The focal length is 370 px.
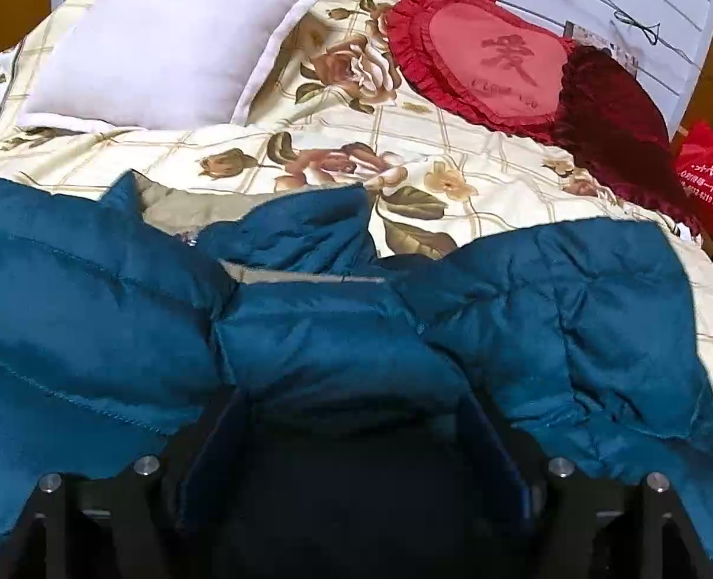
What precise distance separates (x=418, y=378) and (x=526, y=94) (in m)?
0.69

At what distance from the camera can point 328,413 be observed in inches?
4.50

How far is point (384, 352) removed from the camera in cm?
11.7

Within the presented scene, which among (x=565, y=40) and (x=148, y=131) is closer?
(x=148, y=131)

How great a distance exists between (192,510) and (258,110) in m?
0.52

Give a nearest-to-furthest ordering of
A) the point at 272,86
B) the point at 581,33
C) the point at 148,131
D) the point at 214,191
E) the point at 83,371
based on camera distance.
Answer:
the point at 83,371 → the point at 214,191 → the point at 148,131 → the point at 272,86 → the point at 581,33

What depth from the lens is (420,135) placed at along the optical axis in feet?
1.67

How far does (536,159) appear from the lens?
1.766ft

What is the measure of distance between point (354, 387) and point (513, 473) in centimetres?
5.8

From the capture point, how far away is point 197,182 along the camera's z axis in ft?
0.94

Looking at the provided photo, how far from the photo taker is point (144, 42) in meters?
0.34

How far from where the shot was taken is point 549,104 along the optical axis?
582mm

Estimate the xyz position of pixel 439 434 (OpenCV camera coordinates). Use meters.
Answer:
(0.029, 0.050, 0.116)

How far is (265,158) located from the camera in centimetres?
32.4

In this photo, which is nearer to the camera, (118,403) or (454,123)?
(118,403)

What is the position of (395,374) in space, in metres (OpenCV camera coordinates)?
(0.013, 0.027, 0.115)

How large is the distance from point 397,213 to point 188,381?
0.22 m
